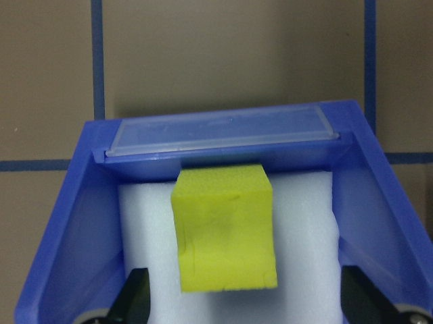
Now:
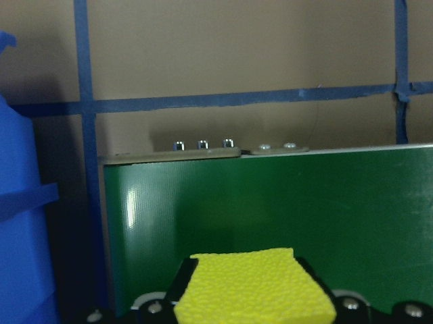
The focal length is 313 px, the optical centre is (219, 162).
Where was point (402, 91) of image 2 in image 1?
out of view
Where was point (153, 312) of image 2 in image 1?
on the gripper
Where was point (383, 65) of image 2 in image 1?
out of view
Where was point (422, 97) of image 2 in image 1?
out of view
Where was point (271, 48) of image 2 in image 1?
out of view
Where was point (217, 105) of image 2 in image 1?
out of view
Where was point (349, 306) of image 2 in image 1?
on the gripper
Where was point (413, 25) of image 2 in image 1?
out of view
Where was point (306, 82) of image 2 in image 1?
out of view
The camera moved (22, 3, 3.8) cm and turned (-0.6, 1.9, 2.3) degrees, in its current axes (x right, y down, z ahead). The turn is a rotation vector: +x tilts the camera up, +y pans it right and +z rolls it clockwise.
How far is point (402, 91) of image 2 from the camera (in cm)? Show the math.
Same point in image 1: out of view, so can't triangulate
Estimated depth ≈ 23.9 cm
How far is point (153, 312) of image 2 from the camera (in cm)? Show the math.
Same point in image 1: it moves with the camera, so can't triangulate
Estimated depth ≈ 10.7 cm
